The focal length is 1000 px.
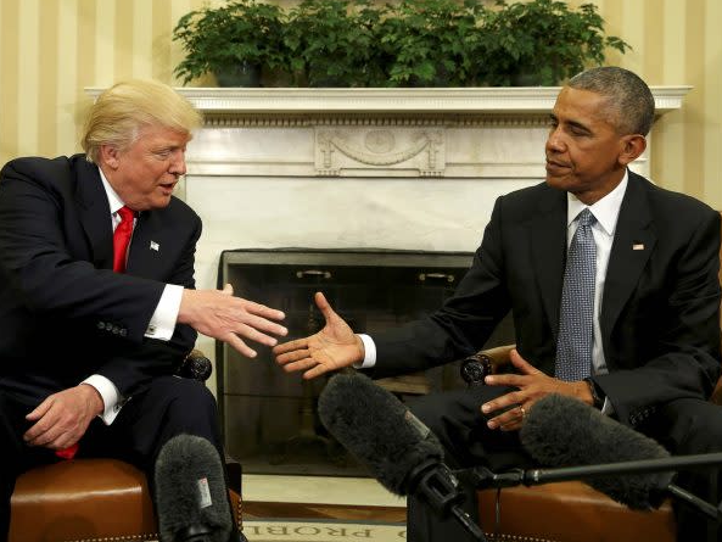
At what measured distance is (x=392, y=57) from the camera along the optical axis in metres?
4.40

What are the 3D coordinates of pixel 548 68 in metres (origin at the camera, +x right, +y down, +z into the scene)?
(0.81, -0.87, 4.31)

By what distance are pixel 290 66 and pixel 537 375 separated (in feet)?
8.34

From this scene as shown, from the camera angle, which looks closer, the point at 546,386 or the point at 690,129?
the point at 546,386

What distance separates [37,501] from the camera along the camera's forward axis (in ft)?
7.10

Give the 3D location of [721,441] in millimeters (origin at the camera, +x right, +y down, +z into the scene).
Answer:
(763, 361, 2120)

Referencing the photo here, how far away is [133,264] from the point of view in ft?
8.29

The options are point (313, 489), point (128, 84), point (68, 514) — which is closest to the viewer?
point (68, 514)

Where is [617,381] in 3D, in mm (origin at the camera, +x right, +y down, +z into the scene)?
(580, 250, 2259)

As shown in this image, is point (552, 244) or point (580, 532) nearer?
point (580, 532)

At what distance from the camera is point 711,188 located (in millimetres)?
4570

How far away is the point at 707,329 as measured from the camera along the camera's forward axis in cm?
245

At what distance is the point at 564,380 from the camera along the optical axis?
254 cm

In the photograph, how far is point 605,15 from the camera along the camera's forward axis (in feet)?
15.0

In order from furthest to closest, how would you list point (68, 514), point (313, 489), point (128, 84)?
1. point (313, 489)
2. point (128, 84)
3. point (68, 514)

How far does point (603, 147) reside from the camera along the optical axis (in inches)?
103

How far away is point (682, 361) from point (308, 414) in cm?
232

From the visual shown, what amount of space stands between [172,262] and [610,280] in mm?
1119

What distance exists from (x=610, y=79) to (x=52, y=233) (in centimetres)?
148

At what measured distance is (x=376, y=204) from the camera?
4.56 m

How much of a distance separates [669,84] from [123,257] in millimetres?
2949

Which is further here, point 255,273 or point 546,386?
point 255,273

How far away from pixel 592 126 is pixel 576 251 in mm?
333
